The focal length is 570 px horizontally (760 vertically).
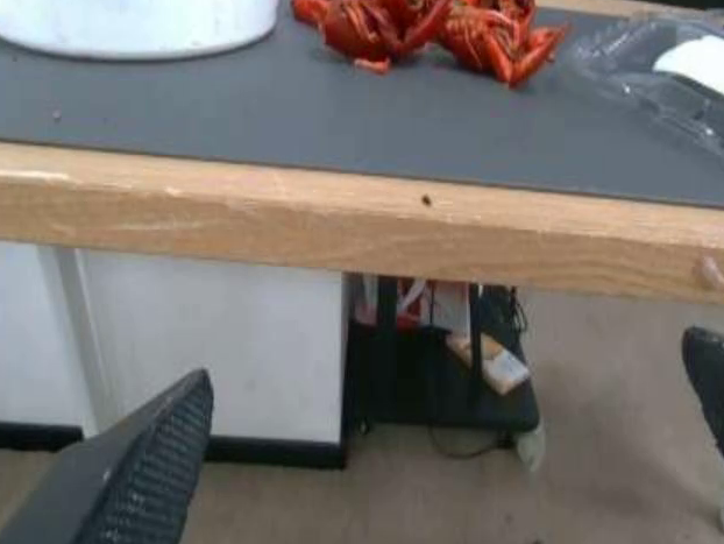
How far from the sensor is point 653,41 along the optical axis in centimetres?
35.1

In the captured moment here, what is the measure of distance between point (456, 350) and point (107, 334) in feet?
2.444

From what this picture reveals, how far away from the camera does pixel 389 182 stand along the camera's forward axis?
9.51 inches

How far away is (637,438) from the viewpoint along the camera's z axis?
4.175 ft

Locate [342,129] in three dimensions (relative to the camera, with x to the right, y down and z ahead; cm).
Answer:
(-0.9, -5.1, 28.1)

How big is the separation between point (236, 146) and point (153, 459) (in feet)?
0.589

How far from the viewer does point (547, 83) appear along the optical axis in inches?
14.24

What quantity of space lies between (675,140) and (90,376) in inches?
39.73

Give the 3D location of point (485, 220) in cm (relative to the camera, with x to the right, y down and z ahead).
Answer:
(4.8, -1.5, 22.1)

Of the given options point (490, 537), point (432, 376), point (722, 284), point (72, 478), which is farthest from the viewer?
point (432, 376)

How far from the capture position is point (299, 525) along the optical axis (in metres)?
1.061

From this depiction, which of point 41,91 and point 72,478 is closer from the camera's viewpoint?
point 72,478

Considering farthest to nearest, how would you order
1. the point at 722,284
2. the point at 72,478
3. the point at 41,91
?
the point at 41,91, the point at 722,284, the point at 72,478

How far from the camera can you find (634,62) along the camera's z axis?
34.4 centimetres

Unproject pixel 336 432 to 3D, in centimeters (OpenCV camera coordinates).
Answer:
(-5.1, 24.6, 114.5)

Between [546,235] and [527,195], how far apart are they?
2.6 centimetres

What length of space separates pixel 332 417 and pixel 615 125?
0.894 metres

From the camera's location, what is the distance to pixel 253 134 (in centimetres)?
27.0

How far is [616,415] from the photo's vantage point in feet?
4.356

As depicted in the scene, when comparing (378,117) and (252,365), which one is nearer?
(378,117)

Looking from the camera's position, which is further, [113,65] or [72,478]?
[113,65]

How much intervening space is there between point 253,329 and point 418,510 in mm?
416

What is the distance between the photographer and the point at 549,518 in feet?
3.604
